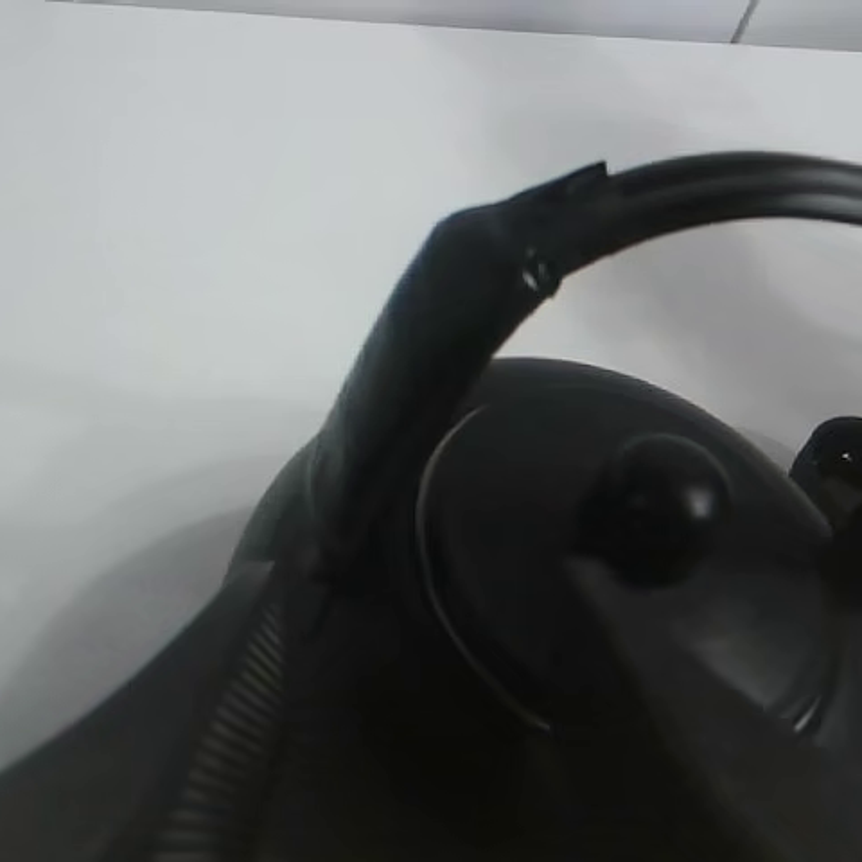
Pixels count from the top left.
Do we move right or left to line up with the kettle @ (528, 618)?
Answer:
right
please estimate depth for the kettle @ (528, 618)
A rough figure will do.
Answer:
5 inches
